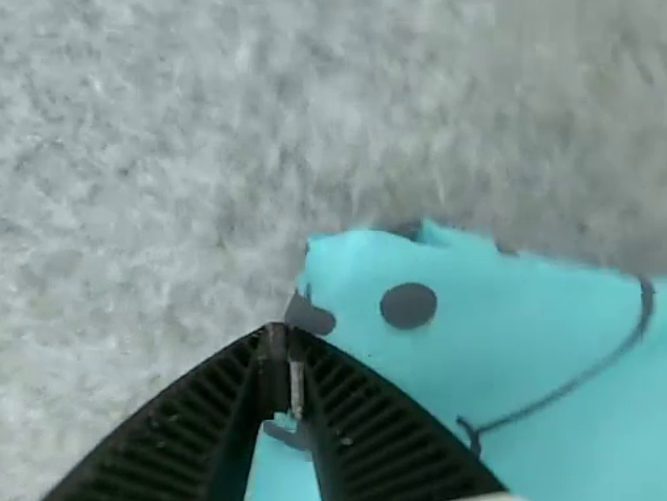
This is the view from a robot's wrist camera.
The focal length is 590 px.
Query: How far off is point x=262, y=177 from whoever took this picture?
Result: approximately 13.5 centimeters
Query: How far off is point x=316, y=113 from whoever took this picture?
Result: approximately 13.4 centimeters
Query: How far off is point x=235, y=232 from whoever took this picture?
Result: approximately 13.7 centimeters
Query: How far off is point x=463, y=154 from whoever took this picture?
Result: approximately 14.0 centimeters
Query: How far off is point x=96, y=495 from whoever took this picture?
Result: approximately 8.1 centimeters
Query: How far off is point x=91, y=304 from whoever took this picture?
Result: approximately 13.6 centimeters
